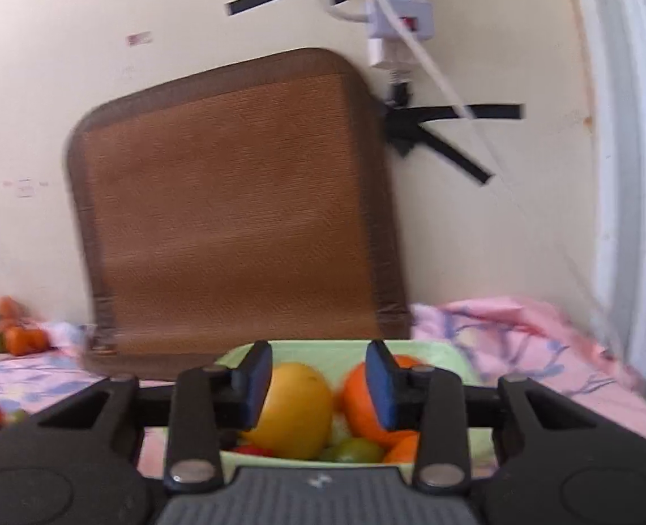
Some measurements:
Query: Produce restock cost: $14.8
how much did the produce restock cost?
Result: $14.8
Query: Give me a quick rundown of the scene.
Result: A black gripper is in front of a light green container holding yellow, orange, red and green produce. Behind it, a brown panel with a darker border leans against a pale wall, with pink patterned fabric spread around. A white cord and power adapter hang on the wall near strips of black tape.
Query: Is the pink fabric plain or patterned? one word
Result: Patterned
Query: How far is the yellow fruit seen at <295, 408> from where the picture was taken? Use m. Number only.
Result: 0.224
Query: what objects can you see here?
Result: A green container of fruit and veg, a brown panel, pink patterned fabric, a power adapter with a cord, black tape and some orange-red produce off to the left.
